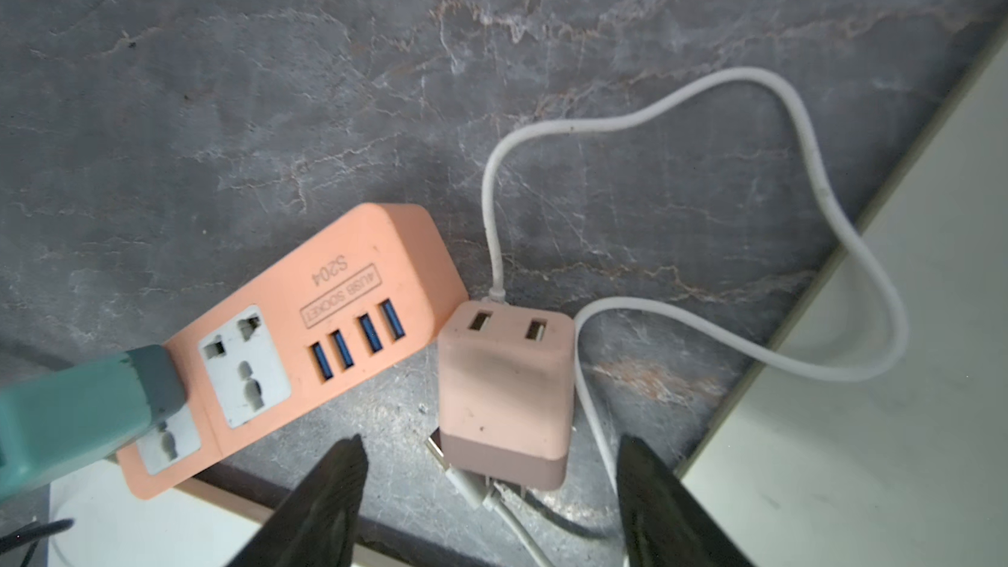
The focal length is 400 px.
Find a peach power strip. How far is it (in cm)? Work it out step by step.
Position in the image: (363, 292)
Edges: (243, 286), (312, 409)
Apparent size = sqrt((312 - 243)^2 + (409 - 286)^2) = 141 px
Actual size: about 4.9 cm
Distance = focal length * actual size / apparent size = 400 * 4.9 / 141 = 13.9 cm
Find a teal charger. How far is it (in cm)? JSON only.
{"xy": [54, 422], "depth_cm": 12.3}
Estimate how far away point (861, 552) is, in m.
0.110
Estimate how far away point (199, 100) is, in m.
0.192
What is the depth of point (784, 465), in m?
0.115
